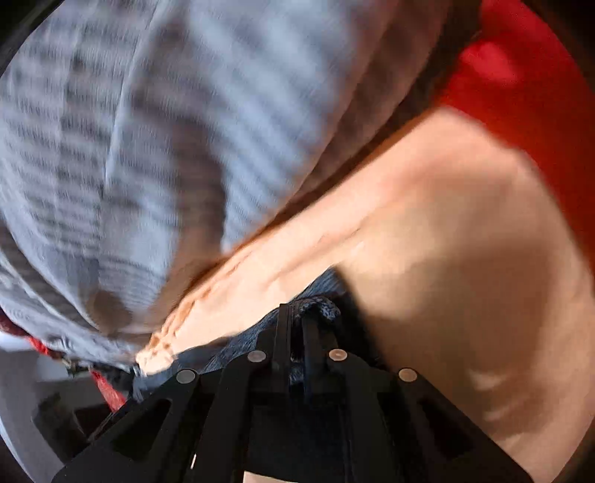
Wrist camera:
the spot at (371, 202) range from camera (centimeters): 10.5
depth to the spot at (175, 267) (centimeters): 13.9
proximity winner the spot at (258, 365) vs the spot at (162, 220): spot at (258, 365)
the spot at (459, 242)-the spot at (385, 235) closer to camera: spot at (459, 242)
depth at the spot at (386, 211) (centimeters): 10.1
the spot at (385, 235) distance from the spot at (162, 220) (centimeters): 10.6
